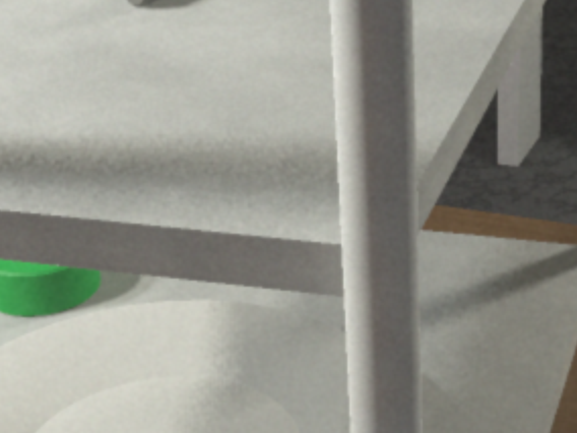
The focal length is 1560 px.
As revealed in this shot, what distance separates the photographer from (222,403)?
0.668 meters

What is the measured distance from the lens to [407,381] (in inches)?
14.29

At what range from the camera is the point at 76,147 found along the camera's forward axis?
0.416 metres

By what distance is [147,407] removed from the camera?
2.193 feet

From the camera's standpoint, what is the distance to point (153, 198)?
1.266 ft

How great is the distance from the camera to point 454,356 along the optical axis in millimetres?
697

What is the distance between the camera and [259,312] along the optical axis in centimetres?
70.8
